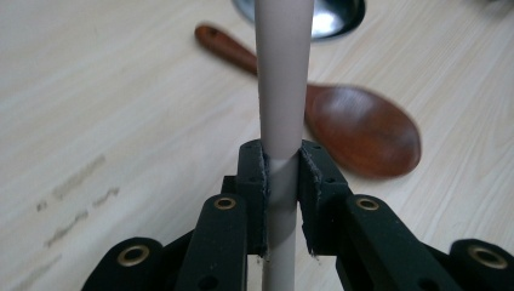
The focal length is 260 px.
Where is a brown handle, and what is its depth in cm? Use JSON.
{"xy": [215, 39], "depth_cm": 22.9}
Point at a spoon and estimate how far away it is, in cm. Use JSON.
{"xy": [365, 130], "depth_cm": 20.9}
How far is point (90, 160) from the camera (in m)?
0.186
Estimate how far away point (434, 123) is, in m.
0.232
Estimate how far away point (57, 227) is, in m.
0.167
